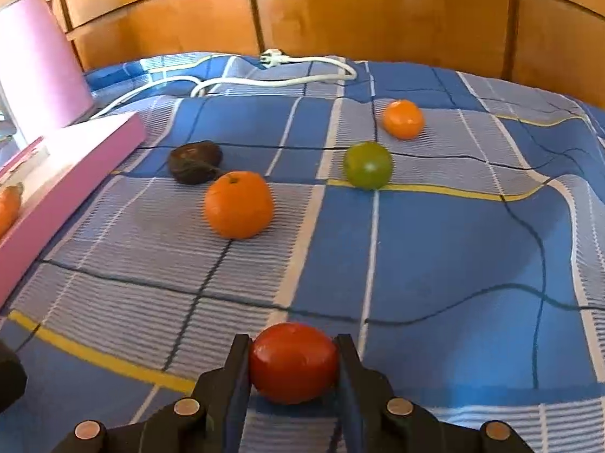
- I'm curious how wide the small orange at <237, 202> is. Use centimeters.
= 3.9
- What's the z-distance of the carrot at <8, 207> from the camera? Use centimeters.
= 21.9
